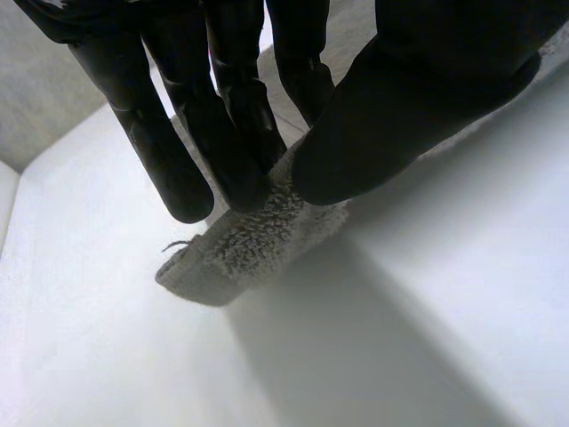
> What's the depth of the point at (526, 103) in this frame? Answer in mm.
Maybe 225 millimetres.
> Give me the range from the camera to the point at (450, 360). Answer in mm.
About 161 millimetres from the camera.
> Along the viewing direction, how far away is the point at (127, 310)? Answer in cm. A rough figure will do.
Roughly 26 centimetres.
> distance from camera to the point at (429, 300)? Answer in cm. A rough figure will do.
Somewhere near 18 centimetres.
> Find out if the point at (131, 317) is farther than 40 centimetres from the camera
no
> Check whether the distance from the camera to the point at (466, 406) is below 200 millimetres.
yes
